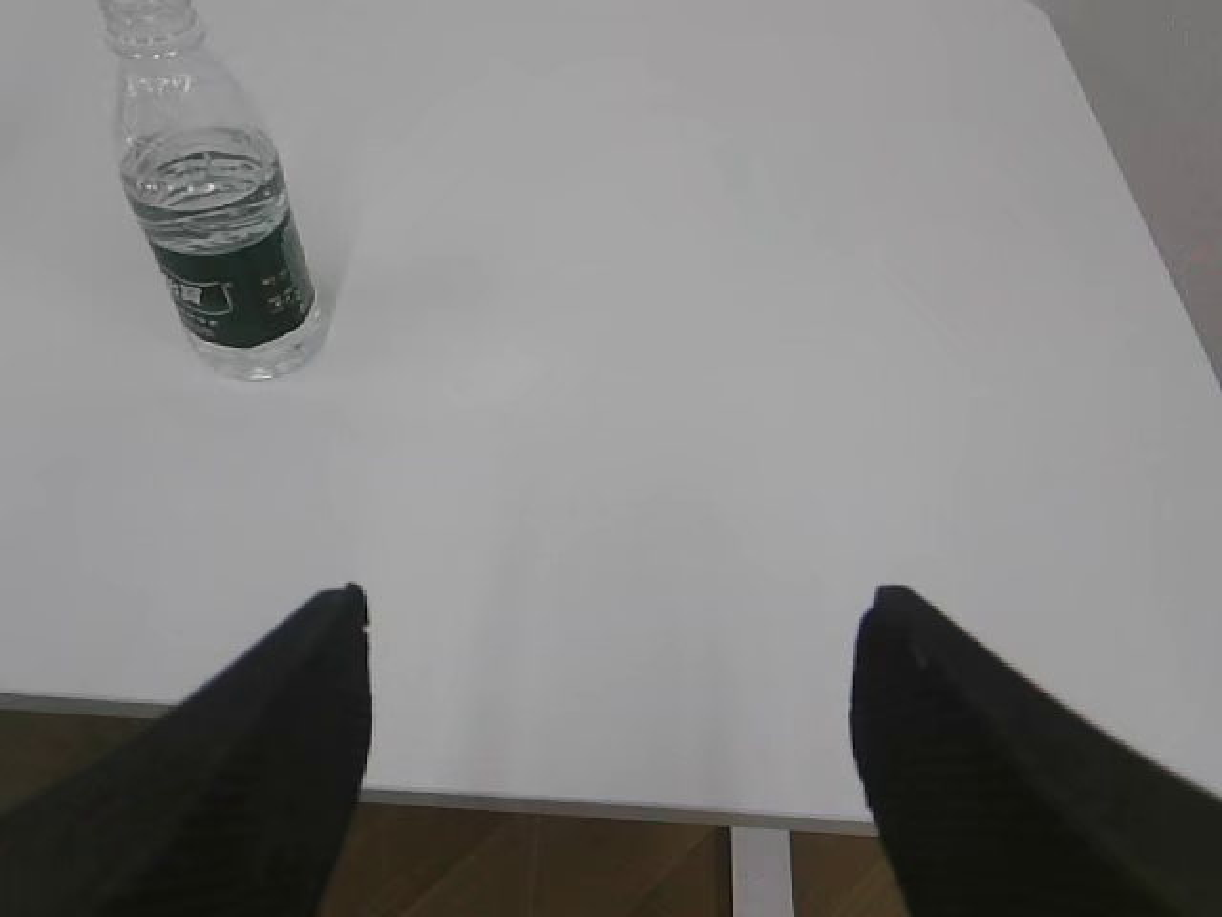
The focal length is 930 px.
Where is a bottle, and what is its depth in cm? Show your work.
Position in the image: (197, 153)
Edges: (132, 206), (277, 158)
Size in the image = sqrt((277 - 132)**2 + (206 - 158)**2) = 153 px
True size ~ 5.7 cm
Depth = focal length * true size / size in the image = 930 * 5.7 / 153 = 34.6 cm
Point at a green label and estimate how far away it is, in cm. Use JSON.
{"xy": [243, 297], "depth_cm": 39.4}
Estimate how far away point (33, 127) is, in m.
0.536
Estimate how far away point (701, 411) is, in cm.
43.8
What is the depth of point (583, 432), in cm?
42.7
